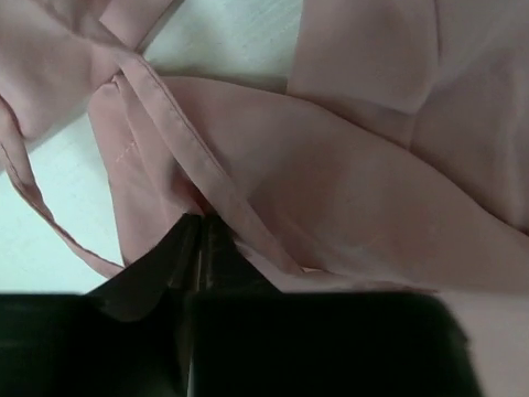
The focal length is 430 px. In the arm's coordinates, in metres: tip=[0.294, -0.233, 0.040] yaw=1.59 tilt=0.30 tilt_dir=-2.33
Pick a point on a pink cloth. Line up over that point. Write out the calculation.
Pink cloth: at (369, 160)
Going straight down, the gripper lands at: (206, 211)
Gap right in the picture: about 0.052 m
Gap up in the picture: about 0.022 m
Picture right, in the arm's axes = (cos(yaw), sin(yaw)) = (cos(1.59), sin(1.59)) = (-0.019, 1.000)
Picture up, in the arm's axes = (-sin(yaw), cos(yaw)) = (-1.000, -0.019)
Move = gap right * picture right + gap up * picture up = 0.052 * (-0.019, 1.000) + 0.022 * (-1.000, -0.019) = (-0.023, 0.052) m
Target = tip + move = (0.294, -0.233) + (-0.023, 0.052) = (0.271, -0.181) m
Distance to move = sqrt((-0.023)^2 + 0.052^2) = 0.057 m
Lined up before the move (within 0.02 m)? 0.057 >= 0.02, so no
